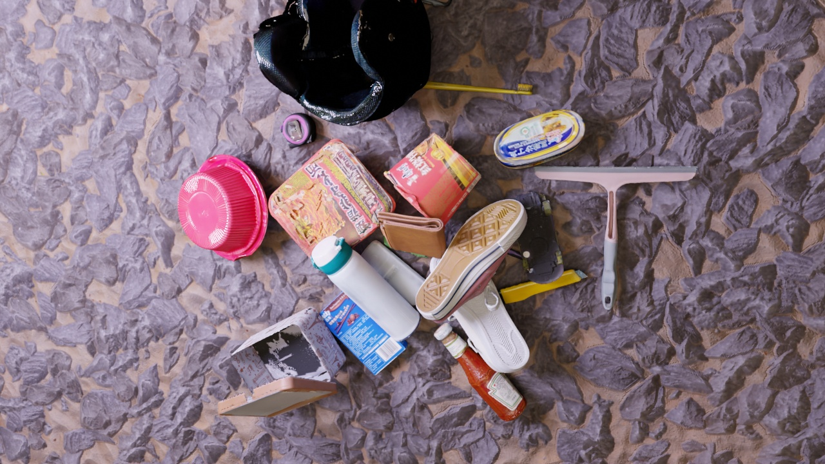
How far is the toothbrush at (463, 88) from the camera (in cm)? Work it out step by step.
Edge pixels: (423, 87), (532, 89)
Physical span parallel to the image plane ≈ 18.2 cm
Span in the image = sqrt((532 - 423)^2 + (89 - 87)^2) = 109 px
Focal length ≈ 590 px
Distance from the camera = focal length * physical span / span in the image = 590 * 18.2 / 109 = 98.5 cm
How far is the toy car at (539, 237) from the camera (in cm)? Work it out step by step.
Edge pixels: (527, 192), (547, 283)
Physical span parallel to the image plane ≈ 15.8 cm
Span in the image = sqrt((547 - 527)^2 + (283 - 192)^2) = 93 px
Distance from the camera = focal length * physical span / span in the image = 590 * 15.8 / 93 = 100.2 cm
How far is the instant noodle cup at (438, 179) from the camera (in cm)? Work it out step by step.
Edge pixels: (407, 153), (459, 206)
Physical span parallel to the image plane ≈ 12.1 cm
Span in the image = sqrt((459 - 407)^2 + (206 - 153)^2) = 74 px
Distance from the camera = focal length * physical span / span in the image = 590 * 12.1 / 74 = 96.5 cm
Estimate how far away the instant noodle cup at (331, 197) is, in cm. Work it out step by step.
Edge pixels: (292, 239), (369, 171)
Physical span parallel to the image plane ≈ 17.8 cm
Span in the image = sqrt((369 - 292)^2 + (239 - 171)^2) = 103 px
Distance from the camera = focal length * physical span / span in the image = 590 * 17.8 / 103 = 102.0 cm
